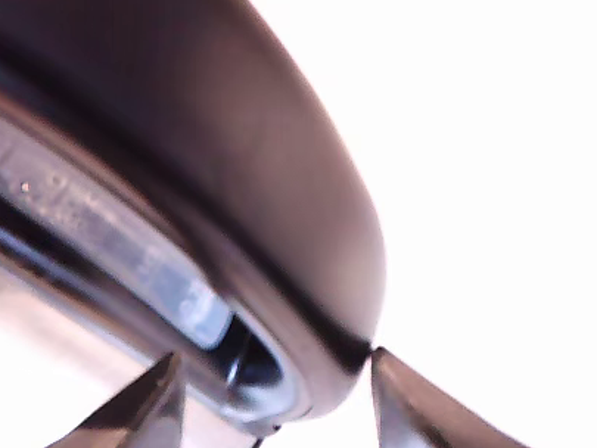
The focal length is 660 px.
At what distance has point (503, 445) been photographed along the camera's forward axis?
93mm

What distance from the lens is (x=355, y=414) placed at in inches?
8.50

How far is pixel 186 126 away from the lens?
0.082 metres

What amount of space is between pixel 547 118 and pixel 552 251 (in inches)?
2.27

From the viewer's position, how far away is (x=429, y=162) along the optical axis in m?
0.263

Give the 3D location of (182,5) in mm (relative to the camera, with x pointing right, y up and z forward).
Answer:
(-14, 26, 79)

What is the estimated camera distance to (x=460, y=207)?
0.245 meters

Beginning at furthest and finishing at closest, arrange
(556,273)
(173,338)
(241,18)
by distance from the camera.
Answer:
(556,273) > (173,338) > (241,18)

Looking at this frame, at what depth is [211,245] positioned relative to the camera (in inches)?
3.50

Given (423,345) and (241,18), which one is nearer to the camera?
(241,18)

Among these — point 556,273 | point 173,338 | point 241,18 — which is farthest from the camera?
point 556,273

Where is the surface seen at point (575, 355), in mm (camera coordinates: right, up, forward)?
(80, -38, 199)

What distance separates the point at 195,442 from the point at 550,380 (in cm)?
12.0

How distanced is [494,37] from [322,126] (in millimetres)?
212

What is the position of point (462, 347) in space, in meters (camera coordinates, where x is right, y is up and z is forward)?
(0.052, -0.039, 0.214)

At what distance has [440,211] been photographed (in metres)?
0.248

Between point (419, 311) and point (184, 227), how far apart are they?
0.155m

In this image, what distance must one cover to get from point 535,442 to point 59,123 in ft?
0.537

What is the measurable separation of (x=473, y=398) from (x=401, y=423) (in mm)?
103

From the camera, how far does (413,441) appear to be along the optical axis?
0.338 ft

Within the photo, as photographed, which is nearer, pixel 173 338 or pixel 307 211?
pixel 307 211

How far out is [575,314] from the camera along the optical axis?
0.206m

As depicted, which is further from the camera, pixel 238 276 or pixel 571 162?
pixel 571 162
